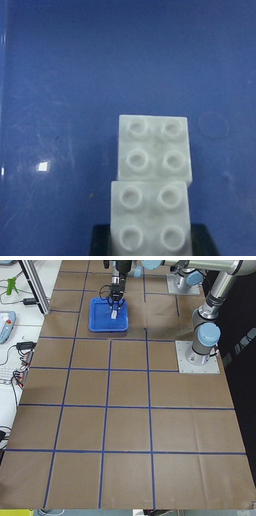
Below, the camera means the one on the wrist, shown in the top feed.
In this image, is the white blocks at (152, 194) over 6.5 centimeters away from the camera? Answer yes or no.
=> Yes.
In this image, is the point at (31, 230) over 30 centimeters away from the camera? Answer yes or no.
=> No.
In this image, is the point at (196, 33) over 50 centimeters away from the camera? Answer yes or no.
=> No.
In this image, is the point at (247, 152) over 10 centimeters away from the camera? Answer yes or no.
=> Yes.
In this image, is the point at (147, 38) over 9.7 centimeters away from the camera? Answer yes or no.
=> Yes.
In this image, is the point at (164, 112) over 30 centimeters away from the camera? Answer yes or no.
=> No.
